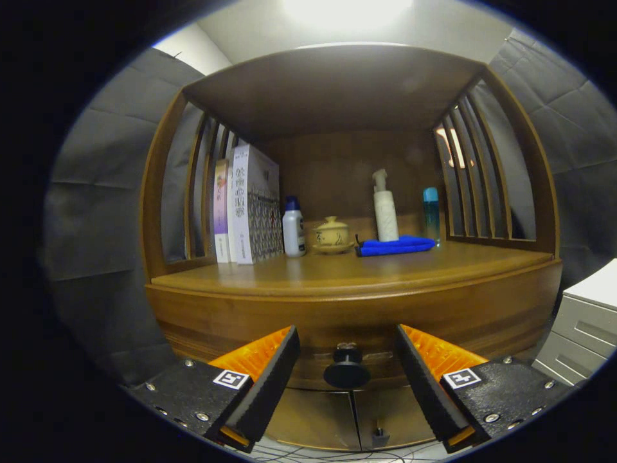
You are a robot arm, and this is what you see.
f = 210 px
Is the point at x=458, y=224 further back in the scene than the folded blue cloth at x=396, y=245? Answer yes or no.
yes
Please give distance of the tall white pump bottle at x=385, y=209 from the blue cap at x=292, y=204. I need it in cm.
19.0
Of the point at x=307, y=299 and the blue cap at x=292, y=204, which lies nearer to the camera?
point at x=307, y=299
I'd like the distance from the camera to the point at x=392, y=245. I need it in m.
0.338
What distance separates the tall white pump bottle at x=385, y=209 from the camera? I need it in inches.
16.3
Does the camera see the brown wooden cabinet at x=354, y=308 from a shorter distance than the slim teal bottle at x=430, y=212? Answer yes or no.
yes
